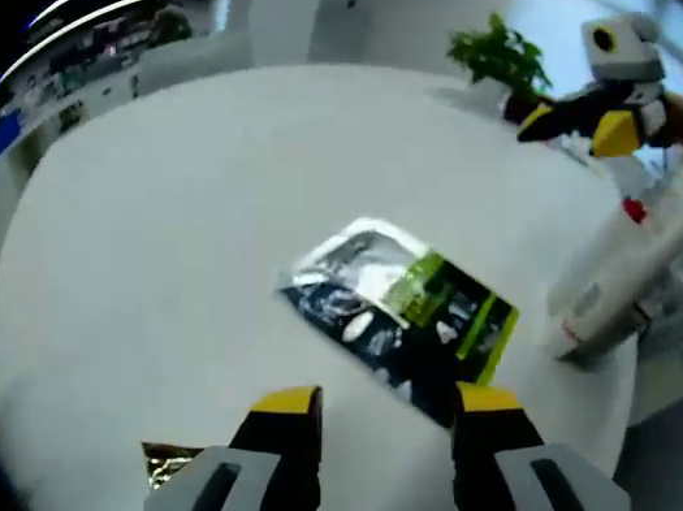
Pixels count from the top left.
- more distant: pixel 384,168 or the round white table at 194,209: pixel 384,168
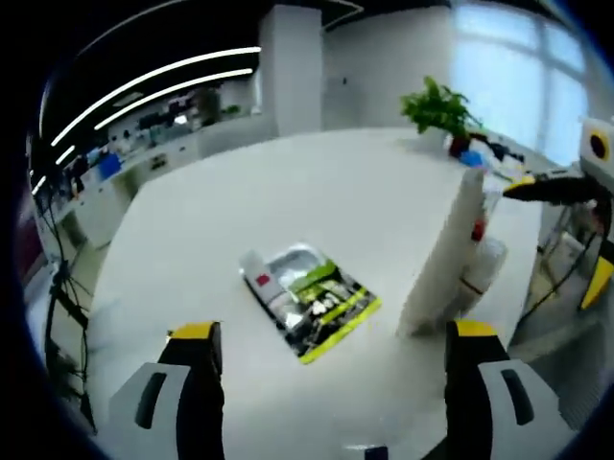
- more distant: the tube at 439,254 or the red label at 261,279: the red label
